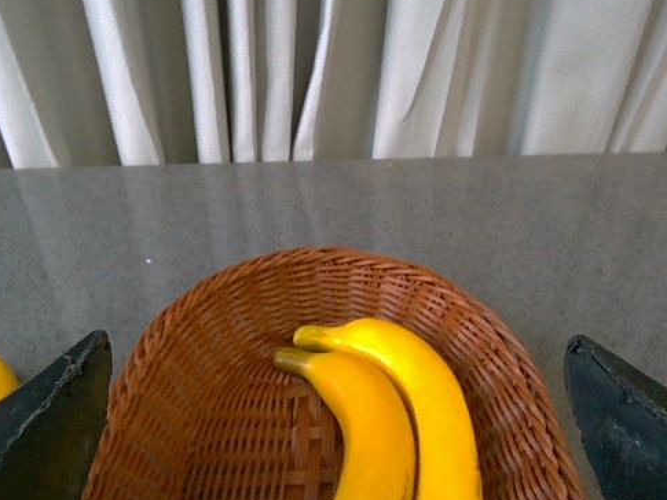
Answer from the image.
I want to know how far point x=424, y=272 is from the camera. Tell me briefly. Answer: The range from the camera to point x=424, y=272 is 0.387 m.
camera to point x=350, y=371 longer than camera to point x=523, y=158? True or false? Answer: False
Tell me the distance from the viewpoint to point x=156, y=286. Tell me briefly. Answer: From the viewpoint of this photo, point x=156, y=286 is 0.479 m away.
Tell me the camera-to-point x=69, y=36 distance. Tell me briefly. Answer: Relative to the camera, point x=69, y=36 sits at a depth of 0.600 m.
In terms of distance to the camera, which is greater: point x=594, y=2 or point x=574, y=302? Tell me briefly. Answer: Of the pair point x=594, y=2 and point x=574, y=302, the one farther out is point x=594, y=2.
